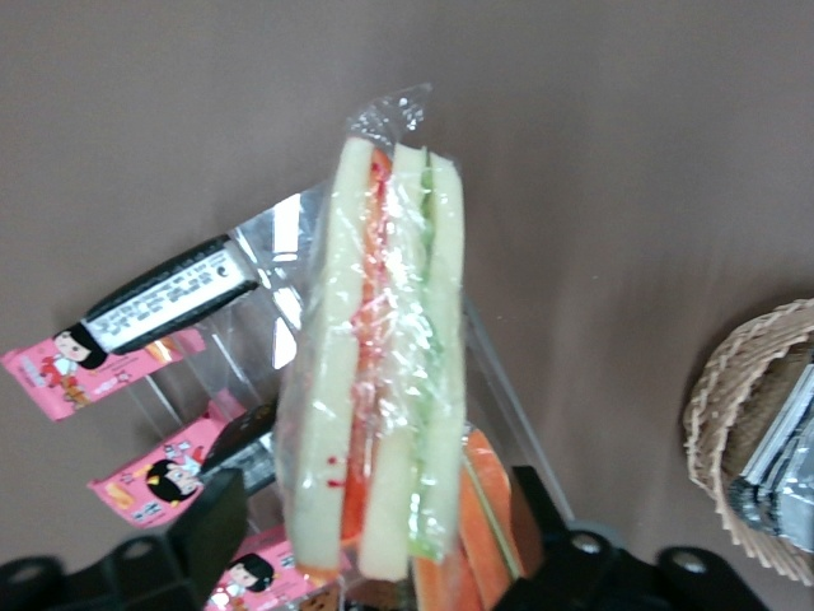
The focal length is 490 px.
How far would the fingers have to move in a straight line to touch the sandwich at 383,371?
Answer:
approx. 3.5 cm
